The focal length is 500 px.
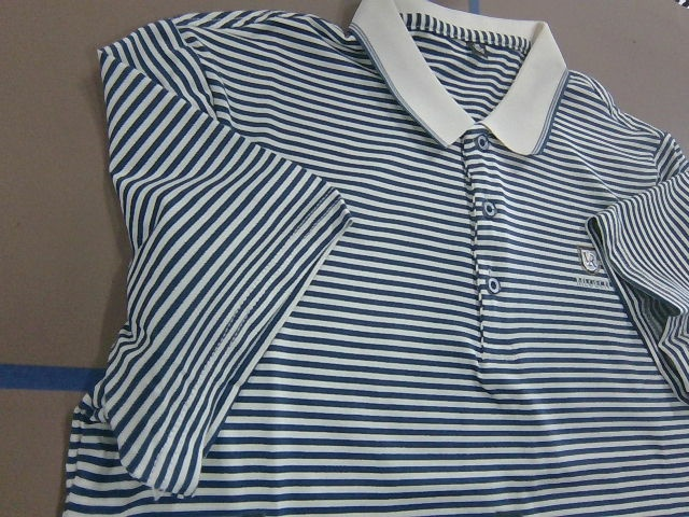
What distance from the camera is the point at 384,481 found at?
0.834ft

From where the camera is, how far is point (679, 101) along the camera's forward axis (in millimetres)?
471

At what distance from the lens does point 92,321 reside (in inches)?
8.81

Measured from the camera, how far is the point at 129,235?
0.776 ft

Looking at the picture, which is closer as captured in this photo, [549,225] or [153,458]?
[153,458]

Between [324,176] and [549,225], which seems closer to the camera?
[324,176]

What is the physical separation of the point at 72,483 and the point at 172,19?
23.3cm

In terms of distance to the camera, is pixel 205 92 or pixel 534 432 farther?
pixel 534 432

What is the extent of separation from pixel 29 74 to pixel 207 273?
13.0cm

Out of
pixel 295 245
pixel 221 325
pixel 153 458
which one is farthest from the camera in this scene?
pixel 295 245

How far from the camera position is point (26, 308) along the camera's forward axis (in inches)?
8.45

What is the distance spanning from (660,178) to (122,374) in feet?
1.440

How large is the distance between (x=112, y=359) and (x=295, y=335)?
84 mm

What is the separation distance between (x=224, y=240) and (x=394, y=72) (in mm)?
164

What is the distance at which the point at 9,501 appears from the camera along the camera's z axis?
195 millimetres

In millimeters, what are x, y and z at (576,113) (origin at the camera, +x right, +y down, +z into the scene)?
(184, -117, 397)

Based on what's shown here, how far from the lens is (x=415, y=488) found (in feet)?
0.852

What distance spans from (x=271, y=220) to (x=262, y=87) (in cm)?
8.5

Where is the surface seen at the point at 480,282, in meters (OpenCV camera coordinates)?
(0.084, 0.013, 0.311)

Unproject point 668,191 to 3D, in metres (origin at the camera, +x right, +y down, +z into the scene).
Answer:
(0.269, -0.059, 0.416)

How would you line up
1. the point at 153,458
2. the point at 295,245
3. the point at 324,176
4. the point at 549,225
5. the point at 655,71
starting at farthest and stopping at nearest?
the point at 655,71, the point at 549,225, the point at 324,176, the point at 295,245, the point at 153,458

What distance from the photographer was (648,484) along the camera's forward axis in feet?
1.063

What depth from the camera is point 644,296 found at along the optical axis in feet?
1.219
